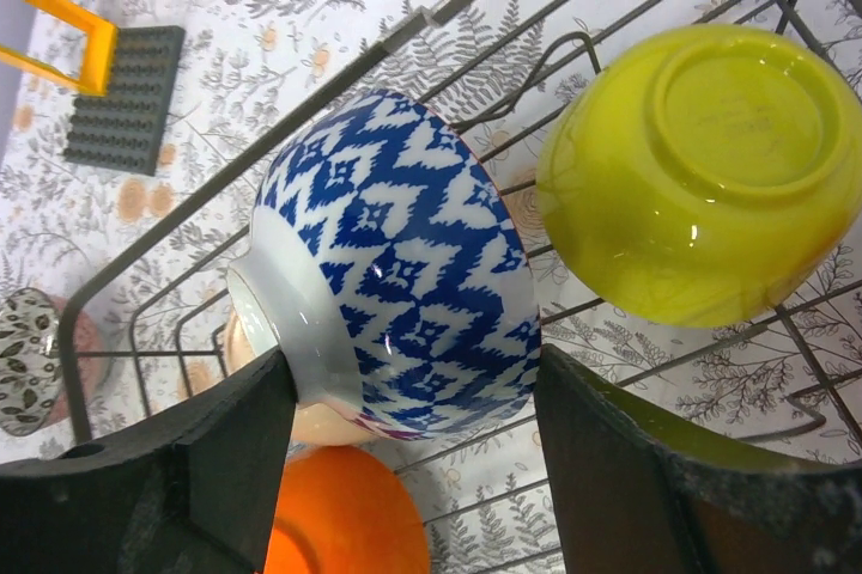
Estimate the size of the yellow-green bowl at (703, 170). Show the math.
Actual size ≈ 9.3 cm
Edge pixels: (601, 75), (811, 272)
Size in pixels = √((811 - 601)² + (272 - 75)²) = 288 px
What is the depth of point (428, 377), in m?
0.13
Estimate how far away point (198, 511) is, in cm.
8.3
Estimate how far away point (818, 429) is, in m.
0.22
